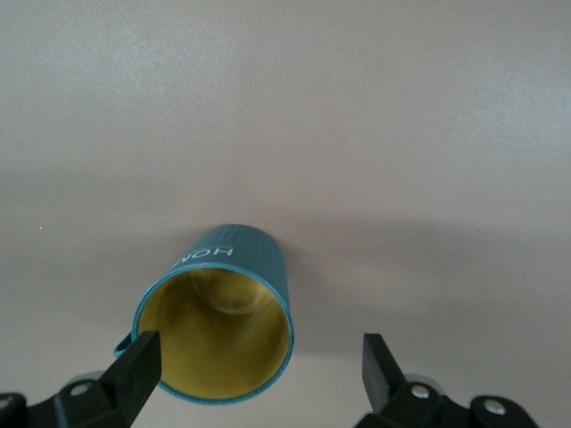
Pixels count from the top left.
Query: distance camera the cup @ (219, 320)
A. 0.14 m
B. 0.26 m
Result: B.
Query: Work out whether point (491, 228) or point (235, 378) is the more distant one.
A. point (235, 378)
B. point (491, 228)
Result: B.
Query: Let me check the distance from the cup @ (219, 320) to point (438, 170).
A. 0.37 m
B. 0.06 m
C. 0.11 m
D. 0.20 m
Result: D.
Query: How far off is point (318, 247) from point (491, 228)?
A. 0.07 m
B. 0.26 m
C. 0.51 m
D. 0.13 m
Result: D.
Query: From point (282, 161), how far is point (235, 378)?
A. 0.15 m
B. 0.10 m
Result: A.
Query: Depth estimate for point (196, 119), please.
A. 0.15 m
B. 0.25 m
Result: B.
